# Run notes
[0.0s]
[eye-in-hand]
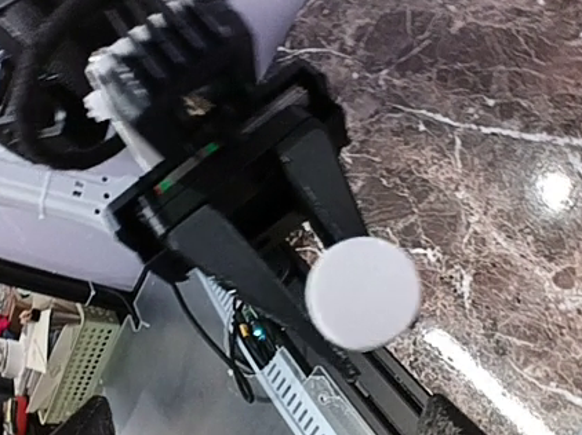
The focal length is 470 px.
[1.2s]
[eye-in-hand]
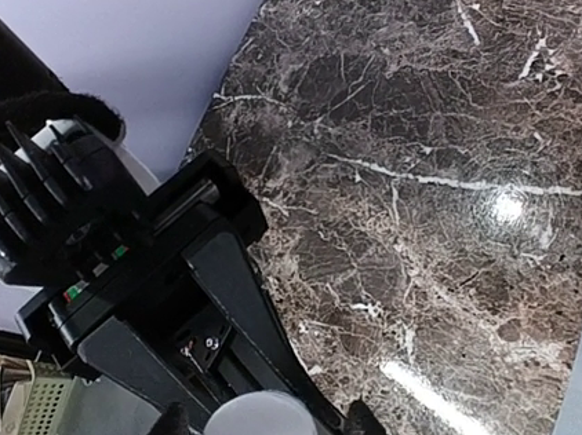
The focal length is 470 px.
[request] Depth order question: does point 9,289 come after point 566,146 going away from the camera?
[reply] yes
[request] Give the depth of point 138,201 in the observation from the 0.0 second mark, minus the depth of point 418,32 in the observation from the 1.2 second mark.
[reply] -23.8 cm
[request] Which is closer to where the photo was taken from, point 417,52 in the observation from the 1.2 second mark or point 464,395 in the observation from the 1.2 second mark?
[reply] point 464,395 in the observation from the 1.2 second mark
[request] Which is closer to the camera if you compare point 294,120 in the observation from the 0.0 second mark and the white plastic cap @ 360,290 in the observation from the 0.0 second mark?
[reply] the white plastic cap @ 360,290 in the observation from the 0.0 second mark
